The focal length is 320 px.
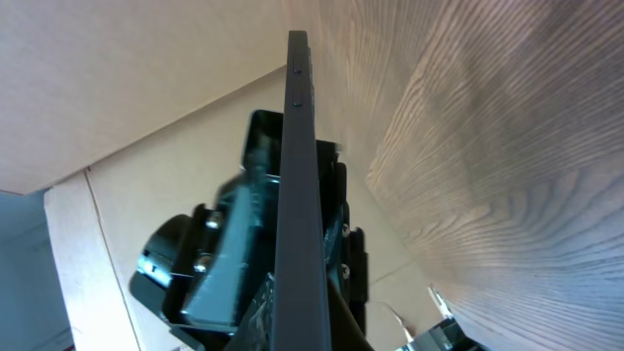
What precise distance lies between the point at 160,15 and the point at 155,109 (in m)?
0.265

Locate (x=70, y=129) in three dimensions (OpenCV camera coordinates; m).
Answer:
(-0.528, -0.102, 0.691)

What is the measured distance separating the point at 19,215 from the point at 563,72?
178.1 centimetres

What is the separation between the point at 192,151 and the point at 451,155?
2.415 feet

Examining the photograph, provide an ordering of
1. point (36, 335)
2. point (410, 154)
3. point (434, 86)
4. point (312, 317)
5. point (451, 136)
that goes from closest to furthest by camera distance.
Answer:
point (312, 317) → point (434, 86) → point (451, 136) → point (410, 154) → point (36, 335)

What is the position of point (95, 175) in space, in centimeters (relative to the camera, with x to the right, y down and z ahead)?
(-62.3, 0.0, 91.1)

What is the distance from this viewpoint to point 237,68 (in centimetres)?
78.5

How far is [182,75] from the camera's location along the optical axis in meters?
0.714

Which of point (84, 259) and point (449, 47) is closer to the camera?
point (449, 47)

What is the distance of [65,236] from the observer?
88.8cm

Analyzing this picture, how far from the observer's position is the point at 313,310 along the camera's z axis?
61mm

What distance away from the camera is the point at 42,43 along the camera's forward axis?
1.639 feet

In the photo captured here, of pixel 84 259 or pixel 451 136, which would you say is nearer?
pixel 451 136

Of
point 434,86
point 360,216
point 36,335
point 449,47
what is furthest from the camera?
point 36,335

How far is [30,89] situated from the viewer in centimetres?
55.9

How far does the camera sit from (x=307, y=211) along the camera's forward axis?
77 mm

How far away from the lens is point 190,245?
0.174 metres

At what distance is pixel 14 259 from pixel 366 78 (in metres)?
1.663

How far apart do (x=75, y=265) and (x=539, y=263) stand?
3.429ft

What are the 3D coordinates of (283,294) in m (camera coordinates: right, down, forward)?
(-0.006, 0.024, 0.064)

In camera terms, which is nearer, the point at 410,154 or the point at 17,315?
the point at 410,154

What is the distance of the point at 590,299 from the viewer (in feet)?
0.954

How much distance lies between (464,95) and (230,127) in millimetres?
731
